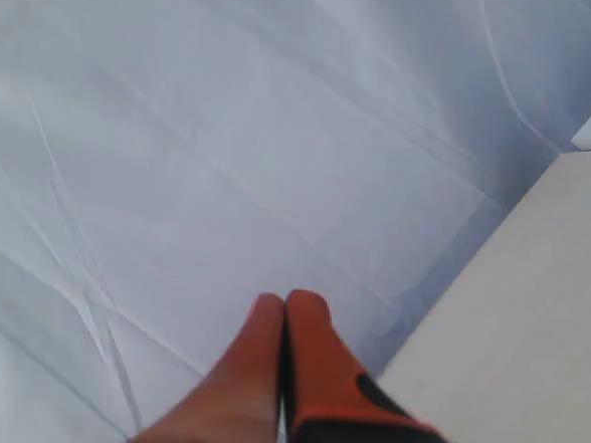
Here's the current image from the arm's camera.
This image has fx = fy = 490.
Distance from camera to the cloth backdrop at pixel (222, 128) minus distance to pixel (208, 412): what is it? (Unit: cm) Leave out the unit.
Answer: 64.0
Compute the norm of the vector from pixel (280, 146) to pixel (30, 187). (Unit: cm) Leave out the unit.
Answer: 35.7
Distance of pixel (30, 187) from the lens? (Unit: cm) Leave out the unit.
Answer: 69.6
